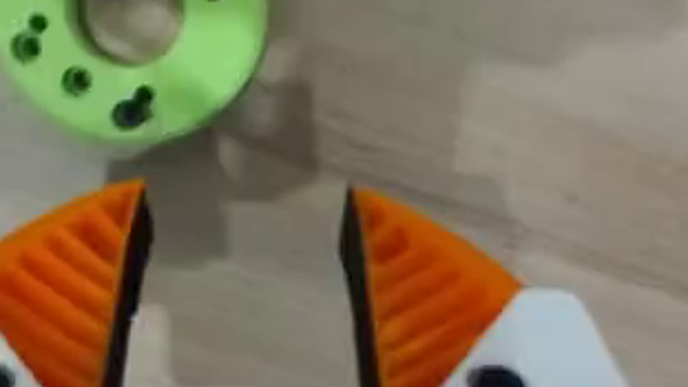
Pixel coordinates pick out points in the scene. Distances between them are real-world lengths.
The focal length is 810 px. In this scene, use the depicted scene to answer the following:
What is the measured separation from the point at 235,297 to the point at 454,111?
100mm

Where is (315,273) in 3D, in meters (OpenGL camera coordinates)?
(-0.011, -0.028, -0.289)

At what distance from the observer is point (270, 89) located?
275 mm

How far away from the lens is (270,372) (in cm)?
29.5

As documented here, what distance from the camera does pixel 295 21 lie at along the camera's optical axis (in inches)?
10.68

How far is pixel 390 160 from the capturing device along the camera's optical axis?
28.5 cm

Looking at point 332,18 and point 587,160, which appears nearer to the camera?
point 332,18

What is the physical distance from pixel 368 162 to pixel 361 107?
0.064 ft

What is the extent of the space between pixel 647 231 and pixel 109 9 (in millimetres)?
201

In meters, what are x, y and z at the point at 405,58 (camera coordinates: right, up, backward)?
(0.020, 0.046, -0.278)

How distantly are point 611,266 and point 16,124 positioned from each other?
8.43 inches

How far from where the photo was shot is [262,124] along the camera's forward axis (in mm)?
277

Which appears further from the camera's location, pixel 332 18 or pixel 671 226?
pixel 671 226

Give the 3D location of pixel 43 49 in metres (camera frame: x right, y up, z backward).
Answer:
(-0.095, 0.045, -0.244)

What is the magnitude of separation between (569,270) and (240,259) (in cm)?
11.6

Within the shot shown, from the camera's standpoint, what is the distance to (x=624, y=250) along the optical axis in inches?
11.86

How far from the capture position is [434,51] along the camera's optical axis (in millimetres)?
279

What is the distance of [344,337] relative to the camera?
0.295 meters

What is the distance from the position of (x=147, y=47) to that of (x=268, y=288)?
9.5cm

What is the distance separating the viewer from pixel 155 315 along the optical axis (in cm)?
28.6

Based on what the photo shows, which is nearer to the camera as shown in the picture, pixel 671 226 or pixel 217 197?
pixel 217 197
